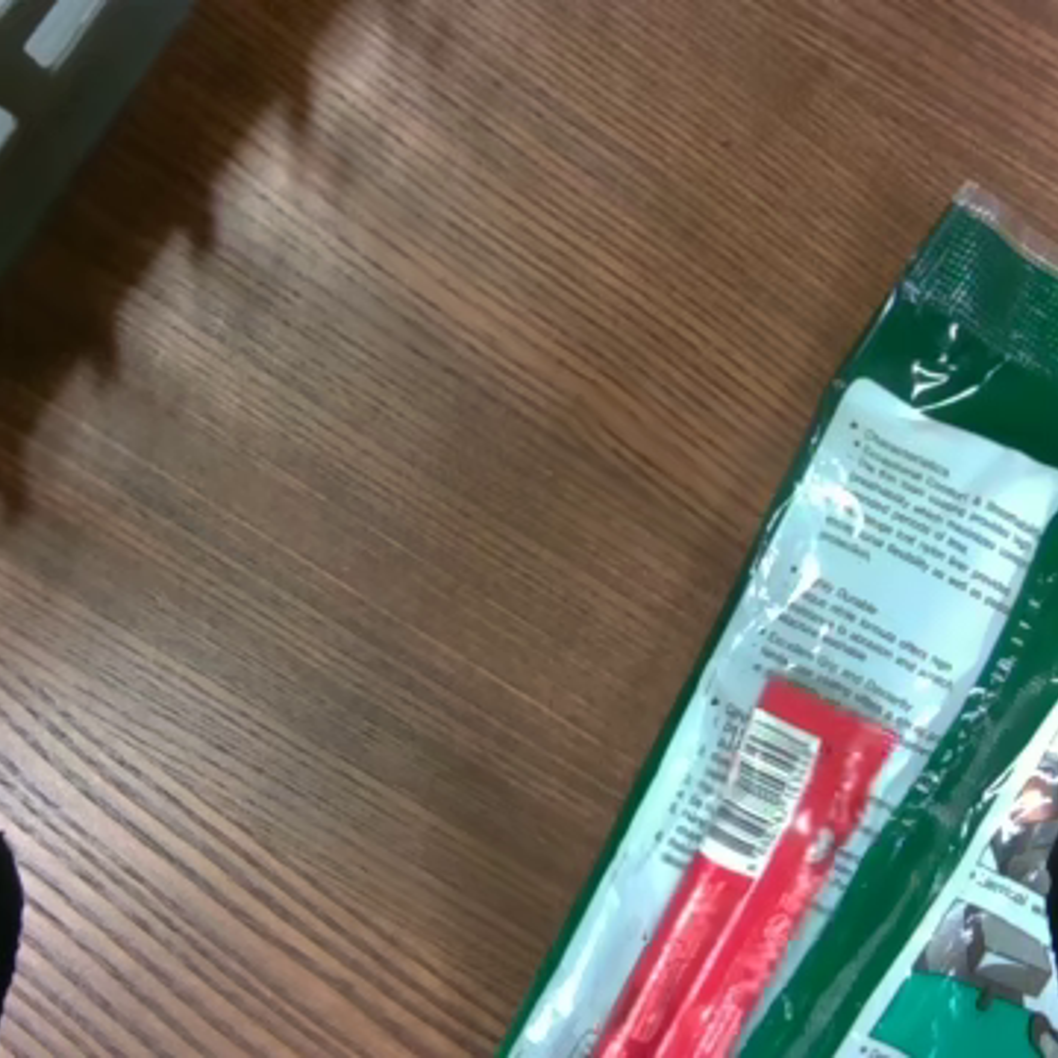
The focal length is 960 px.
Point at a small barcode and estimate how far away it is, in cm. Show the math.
Pixel: (765, 789)
Edges: (733, 869), (788, 723)
Size in the image = √((788 − 733)² + (869 − 723)²) = 156 px
Actual size ≈ 3.2 cm
Depth = focal length × actual size ÷ size in the image = 960 × 3.2 ÷ 156 = 19.7 cm
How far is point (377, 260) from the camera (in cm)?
21.7
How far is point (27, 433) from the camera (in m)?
0.22
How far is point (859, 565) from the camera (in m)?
0.21
